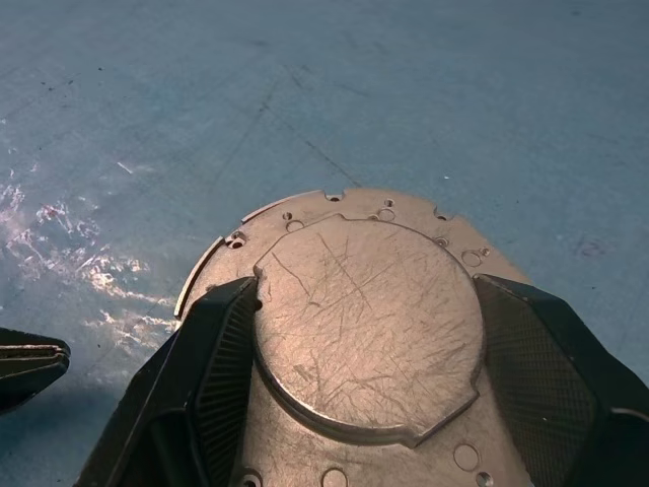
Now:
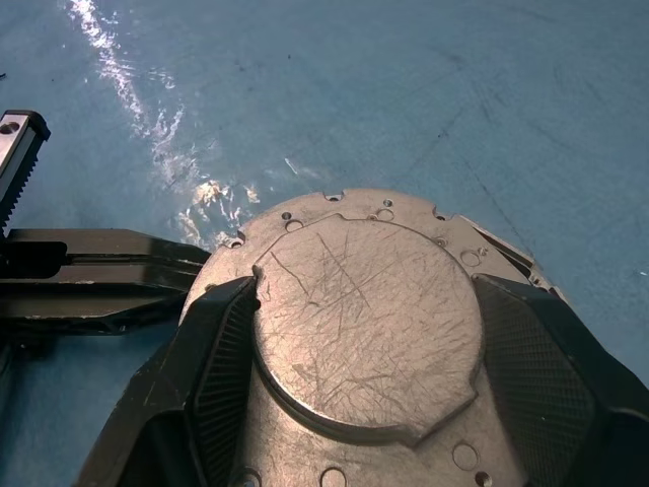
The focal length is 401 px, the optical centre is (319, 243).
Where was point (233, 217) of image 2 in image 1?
[74, 229]
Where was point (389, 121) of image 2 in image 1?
[212, 106]
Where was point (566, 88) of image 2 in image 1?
[358, 50]
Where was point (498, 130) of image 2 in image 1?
[310, 94]
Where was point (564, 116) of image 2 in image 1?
[361, 72]
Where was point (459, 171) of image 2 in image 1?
[285, 135]
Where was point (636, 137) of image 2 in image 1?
[419, 77]
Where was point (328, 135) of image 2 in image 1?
[155, 131]
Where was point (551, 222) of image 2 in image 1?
[369, 157]
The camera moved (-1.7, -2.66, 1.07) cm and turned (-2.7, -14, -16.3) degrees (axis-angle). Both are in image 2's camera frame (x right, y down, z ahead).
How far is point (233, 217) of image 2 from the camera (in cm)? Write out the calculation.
Same point in image 1: (74, 229)
Lens distortion: small
Without the rotation = (74, 229) rotated by (2.7, 14, 16.3) degrees = (205, 164)
Disparity in y = 164 − 217 = -53 px
Pixels from centre = 164 − 243 = -79 px
Depth = (focal length × move down − pixels from centre × move ahead) ÷ disparity = (401 × (-2.66) − (-79) × 1.07) ÷ (-53) = (-1066.66 − (-84.53)) ÷ (-53) = -982.13 ÷ (-53) = 18.5 cm
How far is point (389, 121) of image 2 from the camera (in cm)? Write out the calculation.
Same point in image 1: (212, 106)
Lens distortion: small
Without the rotation = (212, 106) rotated by (2.7, 14, 16.3) degrees = (355, 77)
Disparity in y = 77 − 121 = -44 px
Pixels from centre = 77 − 243 = -166 px
Depth = (focal length × move down − pixels from centre × move ahead) ÷ disparity = (401 × (-2.66) − (-166) × 1.07) ÷ (-44) = (-1066.66 − (-177.62)) ÷ (-44) = -889.04 ÷ (-44) = 20.2 cm
